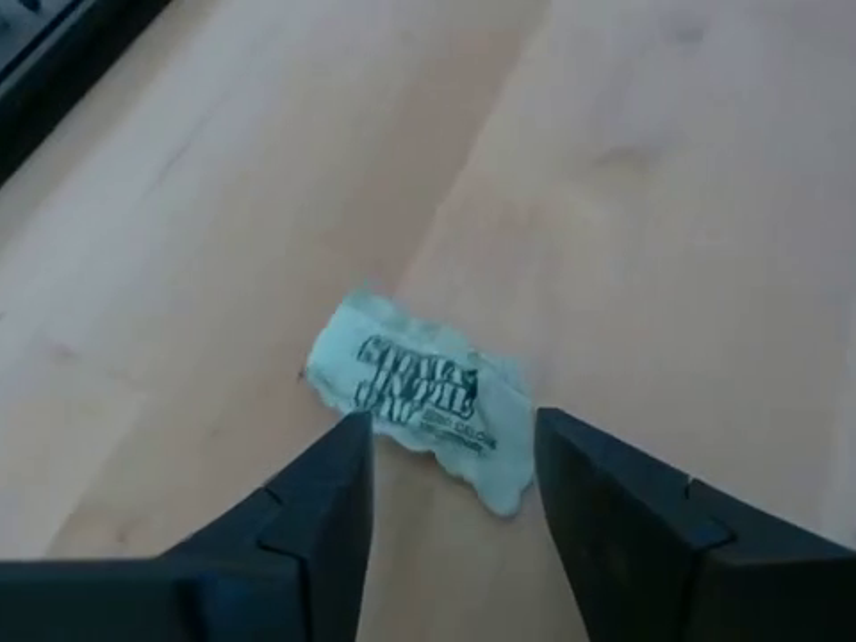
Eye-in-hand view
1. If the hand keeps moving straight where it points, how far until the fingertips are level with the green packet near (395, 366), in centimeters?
~1.7 cm
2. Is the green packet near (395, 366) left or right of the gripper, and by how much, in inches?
0.4 in left
